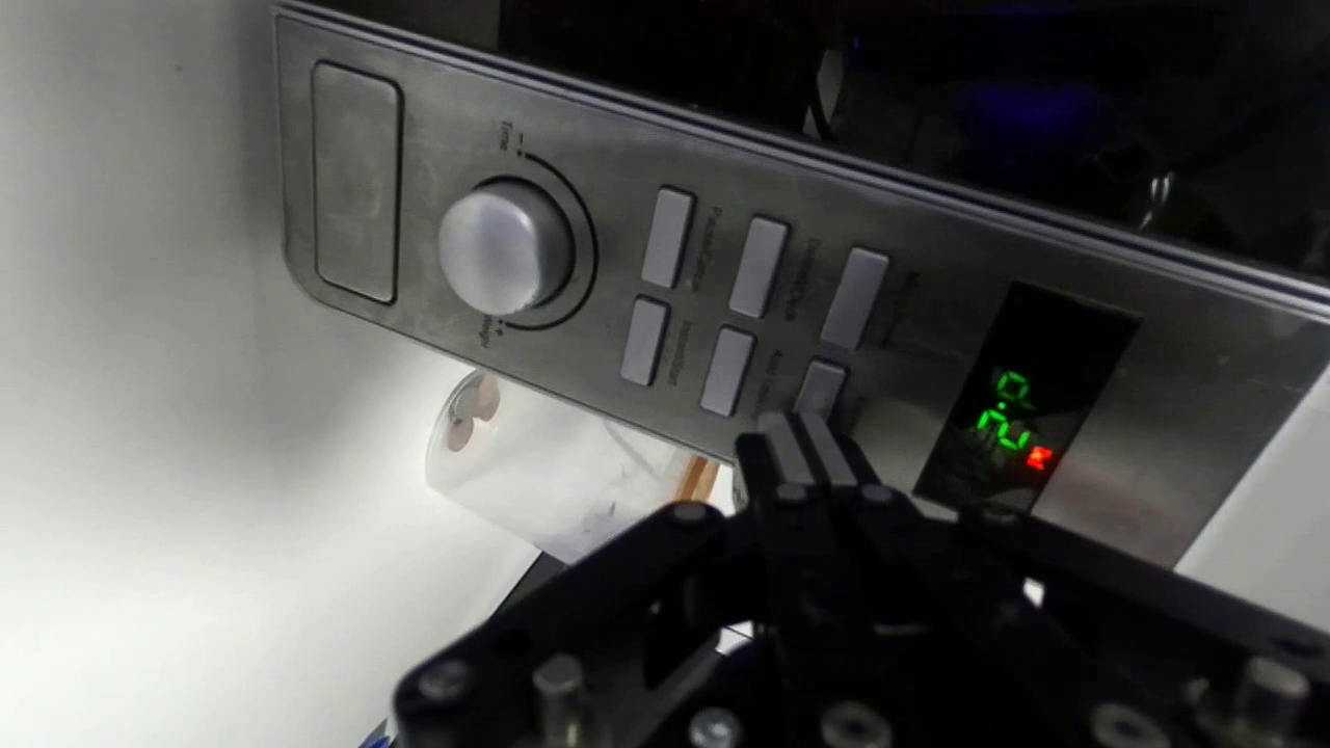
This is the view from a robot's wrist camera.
Question: Verify: width of the round knob > 3 inches? (yes/no)
Answer: No

Question: What depth would a depth sensor at the camera report for the round knob? In inches, please. Answer in a sentence.
Answer: The camera is 7.2 inches from the round knob.

Question: I'd like the distance from the camera to the lit display. In inches, please. Answer in a sentence.
Answer: That's 6.5 inches.

